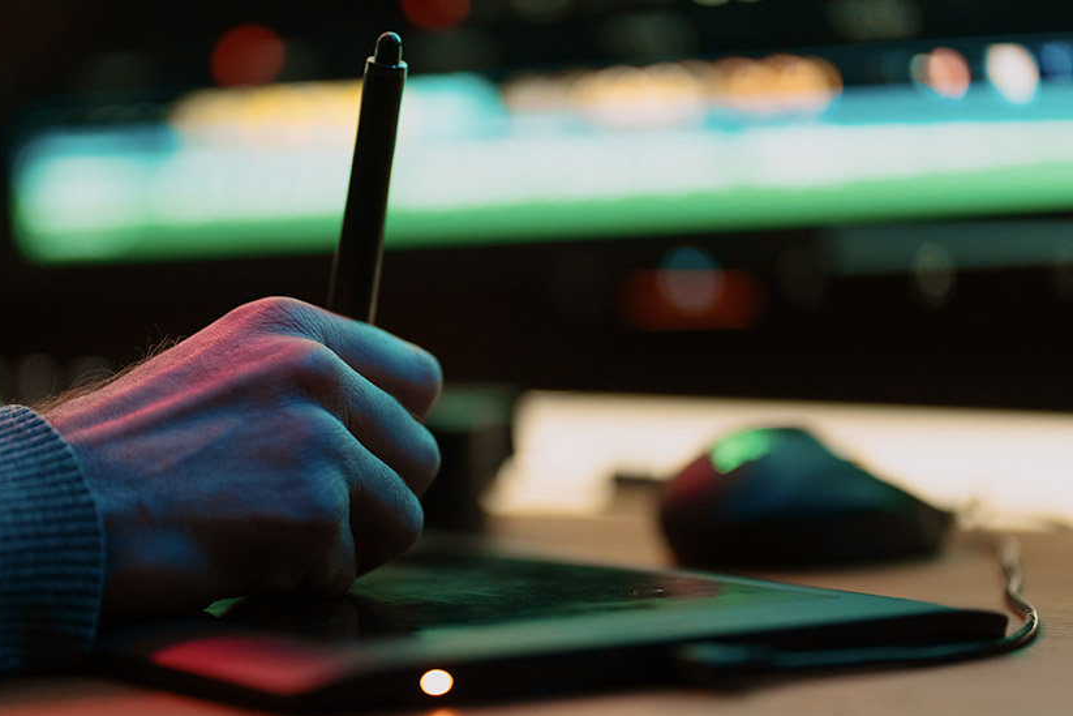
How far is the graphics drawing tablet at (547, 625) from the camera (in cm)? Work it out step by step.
Edge pixels: (122, 677), (966, 608)
True span: about 24.0 cm
Span in the image = sqrt((966 - 122)^2 + (677 - 608)^2) = 847 px
Focal length: about 2900 px
Distance = focal length * true span / span in the image = 2900 * 24.0 / 847 = 82.2 cm
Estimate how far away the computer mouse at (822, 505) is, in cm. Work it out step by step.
Edge pixels: (656, 511), (950, 513)
True span: about 10.4 cm
Span in the image = sqrt((950 - 656)^2 + (513 - 511)^2) = 294 px
Distance = focal length * true span / span in the image = 2900 * 10.4 / 294 = 102.6 cm
